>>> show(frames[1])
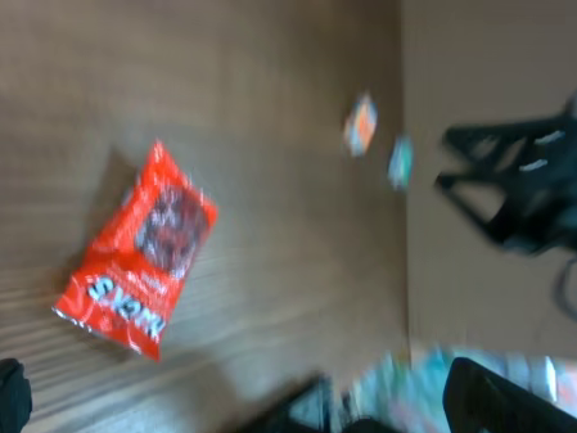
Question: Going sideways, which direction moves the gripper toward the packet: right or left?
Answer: left

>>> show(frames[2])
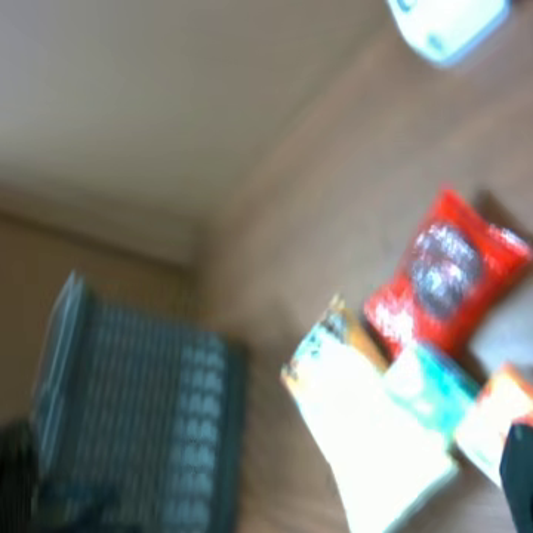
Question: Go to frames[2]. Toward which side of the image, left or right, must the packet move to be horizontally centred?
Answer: left

